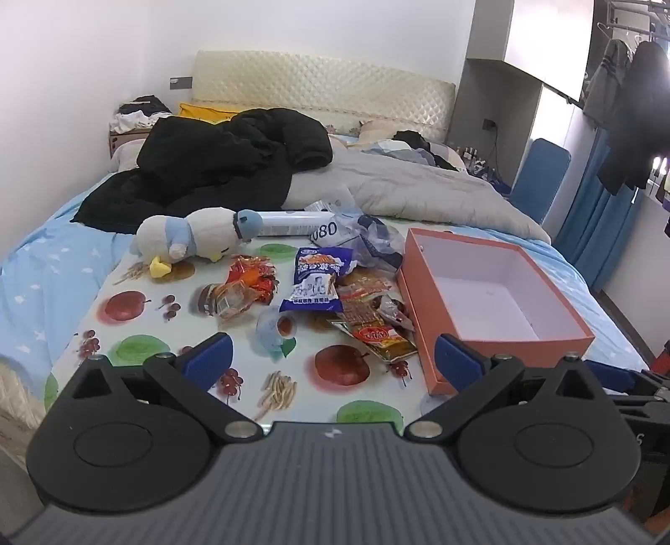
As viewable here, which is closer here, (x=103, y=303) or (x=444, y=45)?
(x=103, y=303)

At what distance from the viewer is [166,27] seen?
1504 millimetres

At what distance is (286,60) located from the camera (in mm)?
1730

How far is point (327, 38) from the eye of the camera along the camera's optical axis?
1.721 meters

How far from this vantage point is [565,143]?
171.1 cm

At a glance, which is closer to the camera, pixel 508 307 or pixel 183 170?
pixel 508 307

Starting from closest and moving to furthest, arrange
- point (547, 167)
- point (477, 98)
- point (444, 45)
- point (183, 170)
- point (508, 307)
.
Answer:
point (508, 307) < point (183, 170) < point (547, 167) < point (444, 45) < point (477, 98)

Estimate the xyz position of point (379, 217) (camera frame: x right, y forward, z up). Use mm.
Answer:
(142, 970, 141)

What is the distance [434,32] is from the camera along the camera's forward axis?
5.587ft

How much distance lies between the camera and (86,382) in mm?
66

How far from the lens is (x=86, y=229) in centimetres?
65.5

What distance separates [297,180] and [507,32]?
1.669m

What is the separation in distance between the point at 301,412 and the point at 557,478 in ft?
1.292

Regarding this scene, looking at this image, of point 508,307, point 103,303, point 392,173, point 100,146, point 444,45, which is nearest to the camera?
point 103,303

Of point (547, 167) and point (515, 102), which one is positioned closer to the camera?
point (547, 167)

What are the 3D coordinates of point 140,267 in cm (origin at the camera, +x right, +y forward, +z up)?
(-42.0, 58.4, -1.0)

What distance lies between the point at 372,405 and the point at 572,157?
246.0 centimetres

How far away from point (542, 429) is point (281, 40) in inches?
90.20

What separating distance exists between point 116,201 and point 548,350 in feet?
3.374

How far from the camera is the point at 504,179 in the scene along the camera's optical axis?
1.987 metres

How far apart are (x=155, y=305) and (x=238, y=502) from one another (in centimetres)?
56.2

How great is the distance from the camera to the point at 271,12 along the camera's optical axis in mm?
1574

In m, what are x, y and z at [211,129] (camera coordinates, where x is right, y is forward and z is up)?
(-0.346, 0.780, 0.377)
